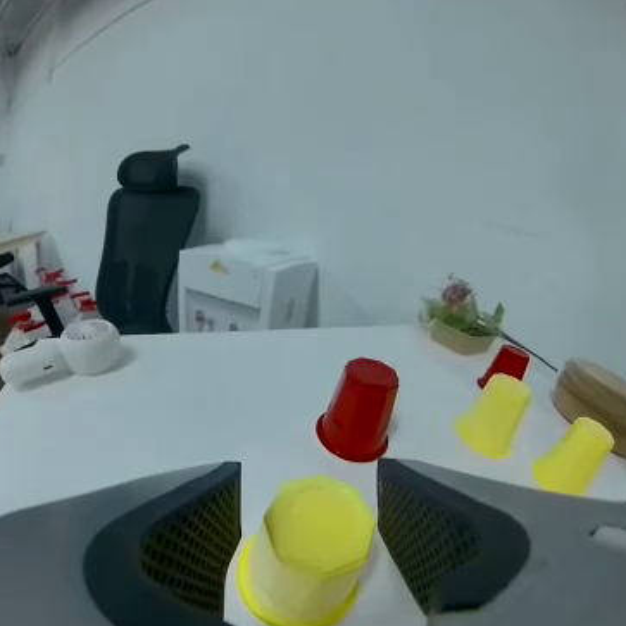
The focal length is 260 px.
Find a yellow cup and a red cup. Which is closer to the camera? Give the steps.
Yellow cup: pixel (487, 426), depth ~ 24.5 cm
Red cup: pixel (354, 426), depth ~ 21.8 cm
Compare the depths: 21.8 < 24.5
Closer to the camera: red cup
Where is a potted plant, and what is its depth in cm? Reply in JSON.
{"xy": [452, 316], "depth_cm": 53.2}
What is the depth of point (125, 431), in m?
0.199
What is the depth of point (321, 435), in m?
0.244
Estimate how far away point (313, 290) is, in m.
0.866
